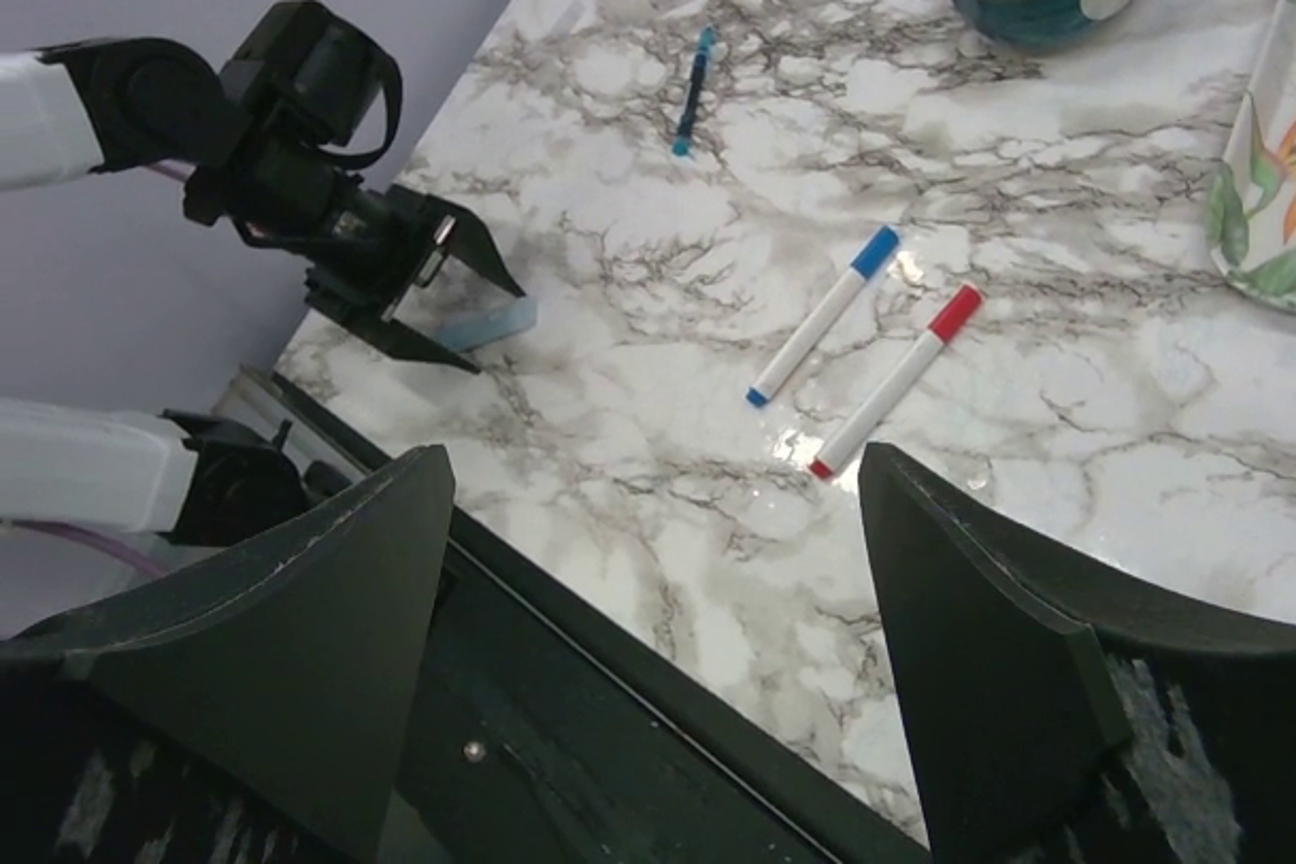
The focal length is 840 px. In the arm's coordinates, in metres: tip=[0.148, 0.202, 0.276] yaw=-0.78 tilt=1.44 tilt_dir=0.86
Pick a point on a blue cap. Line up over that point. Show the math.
Blue cap: pixel (882, 245)
Where the gripper would land: (997, 688)
Error right in the image ≈ -0.014 m
Error up in the image ≈ 0.231 m
Image right, in the arm's axes = (cos(yaw), sin(yaw)) = (cos(-0.78), sin(-0.78)) = (0.711, -0.703)
Image up, in the arm's axes = (-sin(yaw), cos(yaw)) = (0.703, 0.711)
Move = error right * image right + error up * image up = -0.014 * (0.711, -0.703) + 0.231 * (0.703, 0.711) = (0.152, 0.174) m
New position = tip + move = (0.148, 0.202) + (0.152, 0.174) = (0.300, 0.376) m
Length of the move = sqrt(0.152^2 + 0.174^2) = 0.231 m
Lined up before moving (within 0.02 m)? 0.231 >= 0.02, so no
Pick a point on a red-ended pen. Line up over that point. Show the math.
Red-ended pen: pixel (890, 390)
Where the gripper would land: (997, 688)
Error right in the image ≈ -0.022 m
Error up in the image ≈ 0.142 m
Image right, in the arm's axes = (cos(yaw), sin(yaw)) = (cos(-0.78), sin(-0.78)) = (0.711, -0.703)
Image up, in the arm's axes = (-sin(yaw), cos(yaw)) = (0.703, 0.711)
Move = error right * image right + error up * image up = -0.022 * (0.711, -0.703) + 0.142 * (0.703, 0.711) = (0.084, 0.116) m
New position = tip + move = (0.148, 0.202) + (0.084, 0.116) = (0.232, 0.318) m
Length of the move = sqrt(0.084^2 + 0.116^2) = 0.143 m
Lined up before moving (within 0.02 m)? 0.143 >= 0.02, so no
